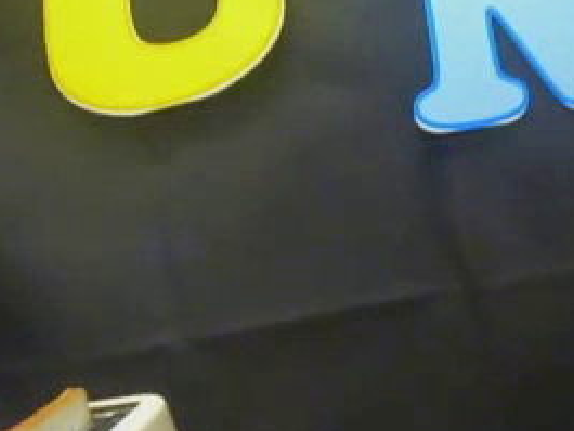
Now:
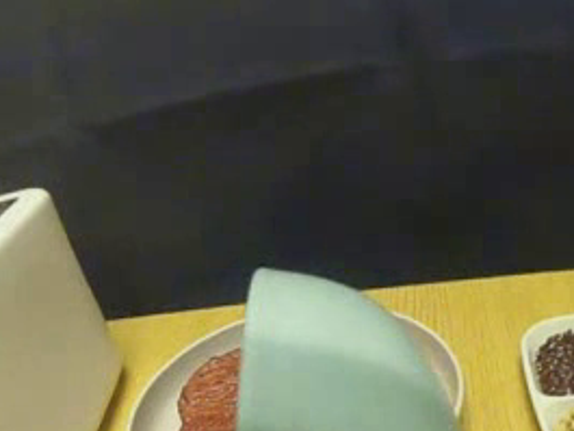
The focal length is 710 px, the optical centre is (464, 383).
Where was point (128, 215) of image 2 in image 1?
[228, 419]
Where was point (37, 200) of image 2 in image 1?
[156, 405]
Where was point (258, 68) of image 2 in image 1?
[336, 294]
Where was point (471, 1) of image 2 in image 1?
[510, 232]
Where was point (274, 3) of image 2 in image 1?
[346, 237]
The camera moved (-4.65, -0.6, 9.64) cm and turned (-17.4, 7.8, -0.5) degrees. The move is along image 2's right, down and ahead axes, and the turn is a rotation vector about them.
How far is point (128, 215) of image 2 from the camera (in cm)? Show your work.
In image 1: (228, 419)
Lens distortion: too large to triangulate
Depth by eye ≈ 56.9 cm
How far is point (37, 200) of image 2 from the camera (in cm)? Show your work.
In image 1: (156, 405)
Lens distortion: too large to triangulate
Depth by eye ≈ 35.8 cm
